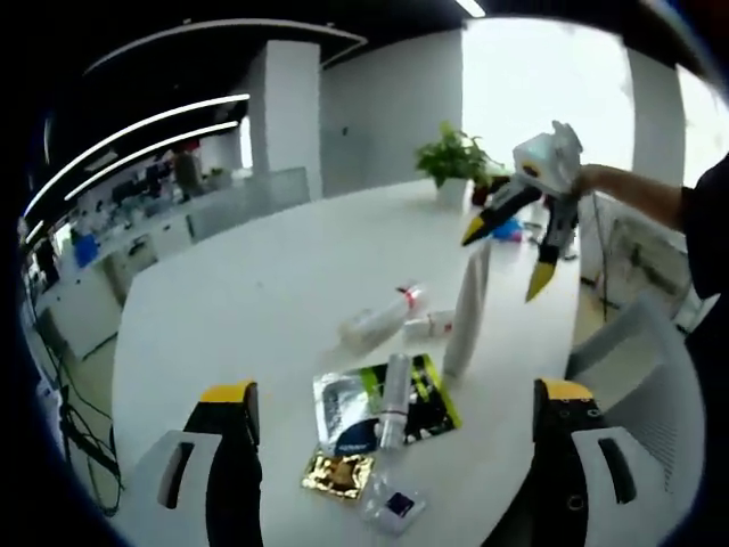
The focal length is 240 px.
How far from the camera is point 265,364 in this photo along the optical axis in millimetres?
308

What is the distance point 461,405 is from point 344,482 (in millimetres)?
162

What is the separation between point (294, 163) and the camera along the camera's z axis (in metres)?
2.335

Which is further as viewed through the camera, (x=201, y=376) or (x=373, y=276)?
(x=373, y=276)

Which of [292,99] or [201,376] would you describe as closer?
[201,376]

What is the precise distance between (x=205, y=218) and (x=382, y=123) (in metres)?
2.268

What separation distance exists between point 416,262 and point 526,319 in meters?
0.282

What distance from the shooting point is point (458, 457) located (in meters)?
0.198

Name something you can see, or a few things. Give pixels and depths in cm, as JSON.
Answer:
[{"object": "slim bottle", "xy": [394, 401], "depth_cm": 23.3}, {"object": "tall white tube", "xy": [465, 313], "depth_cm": 21.4}]

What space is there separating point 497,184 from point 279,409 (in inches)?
47.54

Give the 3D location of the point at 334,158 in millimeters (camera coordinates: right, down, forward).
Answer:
(-749, -1684, 2979)

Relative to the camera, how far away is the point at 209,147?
118.58 inches

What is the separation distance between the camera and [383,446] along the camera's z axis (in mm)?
200

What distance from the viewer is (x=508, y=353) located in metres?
0.319

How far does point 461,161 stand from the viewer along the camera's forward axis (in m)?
0.879

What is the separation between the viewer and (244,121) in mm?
3046

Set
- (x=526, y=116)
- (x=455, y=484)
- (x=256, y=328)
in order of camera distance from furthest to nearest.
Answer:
(x=526, y=116)
(x=256, y=328)
(x=455, y=484)

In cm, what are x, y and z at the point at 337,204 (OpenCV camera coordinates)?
(-23.6, -35.5, 106.6)
